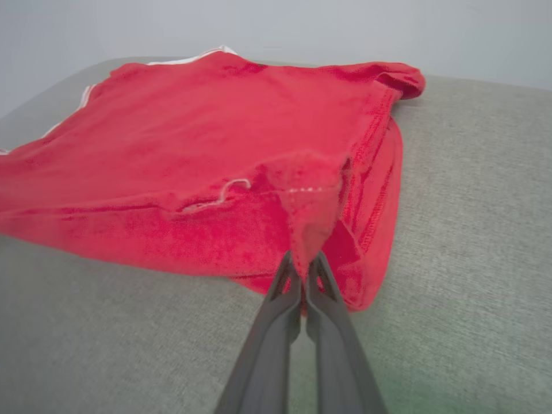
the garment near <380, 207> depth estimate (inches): 7.1
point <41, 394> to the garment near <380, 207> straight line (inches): 9.2
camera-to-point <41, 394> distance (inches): 6.7
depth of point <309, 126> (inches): 9.7
